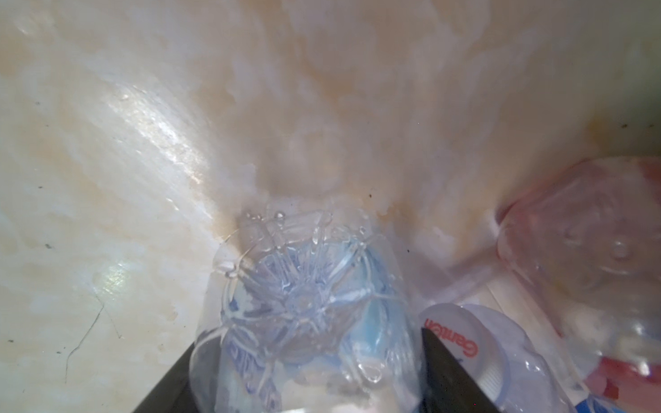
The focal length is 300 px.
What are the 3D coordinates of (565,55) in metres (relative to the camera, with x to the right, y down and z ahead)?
(0.069, -0.042, 0.089)

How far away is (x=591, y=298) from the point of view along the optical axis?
3.53 inches

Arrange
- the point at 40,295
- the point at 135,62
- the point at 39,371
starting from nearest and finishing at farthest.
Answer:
the point at 135,62
the point at 40,295
the point at 39,371

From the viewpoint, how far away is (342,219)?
0.11 m

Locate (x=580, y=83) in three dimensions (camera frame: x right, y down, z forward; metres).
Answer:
(0.078, -0.036, 0.095)

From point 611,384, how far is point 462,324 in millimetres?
39

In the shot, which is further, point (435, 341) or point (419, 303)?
point (419, 303)

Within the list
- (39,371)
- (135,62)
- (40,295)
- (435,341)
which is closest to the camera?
(135,62)

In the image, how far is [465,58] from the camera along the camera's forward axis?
0.09 meters

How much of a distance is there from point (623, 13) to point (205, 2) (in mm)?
114

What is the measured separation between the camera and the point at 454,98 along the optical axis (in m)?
0.09

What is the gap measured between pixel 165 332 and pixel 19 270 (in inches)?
2.28

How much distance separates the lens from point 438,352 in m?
0.09

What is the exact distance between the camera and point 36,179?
8.4 cm

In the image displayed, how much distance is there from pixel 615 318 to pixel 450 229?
0.05m

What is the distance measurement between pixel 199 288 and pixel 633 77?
0.17 metres

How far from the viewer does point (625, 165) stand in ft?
0.34

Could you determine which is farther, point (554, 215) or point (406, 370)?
point (554, 215)

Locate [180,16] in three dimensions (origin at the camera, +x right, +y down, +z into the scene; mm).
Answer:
(-37, -43, 67)

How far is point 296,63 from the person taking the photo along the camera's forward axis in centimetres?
7.8

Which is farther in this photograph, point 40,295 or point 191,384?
point 40,295

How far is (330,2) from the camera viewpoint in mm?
71

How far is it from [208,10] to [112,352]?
0.15 metres
